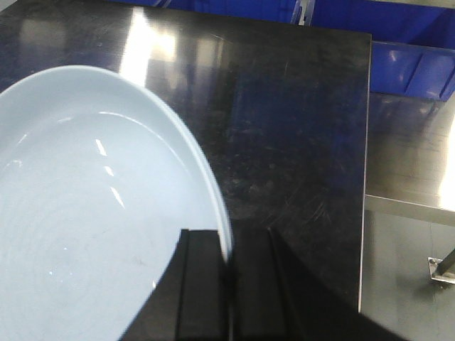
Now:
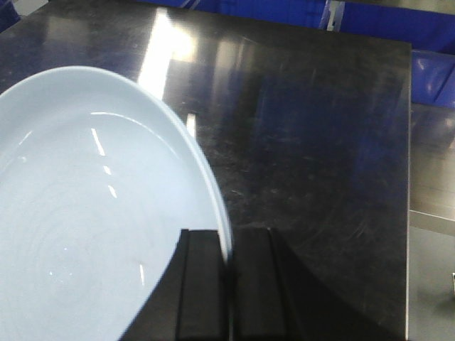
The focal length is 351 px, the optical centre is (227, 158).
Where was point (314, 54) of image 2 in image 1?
[278, 47]
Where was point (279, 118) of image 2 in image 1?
[243, 111]
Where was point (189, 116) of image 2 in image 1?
hidden
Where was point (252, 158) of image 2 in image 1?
[216, 150]
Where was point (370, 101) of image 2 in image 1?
[331, 91]
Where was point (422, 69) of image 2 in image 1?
[394, 60]
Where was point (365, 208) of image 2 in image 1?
[322, 193]
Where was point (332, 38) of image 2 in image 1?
[297, 31]
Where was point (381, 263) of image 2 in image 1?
[336, 244]
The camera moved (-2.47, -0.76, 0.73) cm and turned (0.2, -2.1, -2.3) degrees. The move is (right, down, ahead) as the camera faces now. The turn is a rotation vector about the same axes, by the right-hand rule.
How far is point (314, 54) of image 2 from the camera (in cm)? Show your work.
Same point in image 1: (278, 47)
Lens distortion: small
Corrected for the turn = (278, 47) rotated by (-0.2, 2.1, 2.3) degrees = (296, 50)
Shift in x = 296 - 314 = -18 px
Pixels from centre = 296 - 227 = 69 px
Depth = (focal length * move right - pixels from centre * move ahead) / shift = (351 * (-2.47) - 69 * 0.73) / (-18) = (-866.97 - 50.37) / (-18) = -917.34 / (-18) = 51.0 cm
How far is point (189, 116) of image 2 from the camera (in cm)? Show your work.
Same point in image 1: hidden, so can't triangulate
Depth ~ 42.3 cm
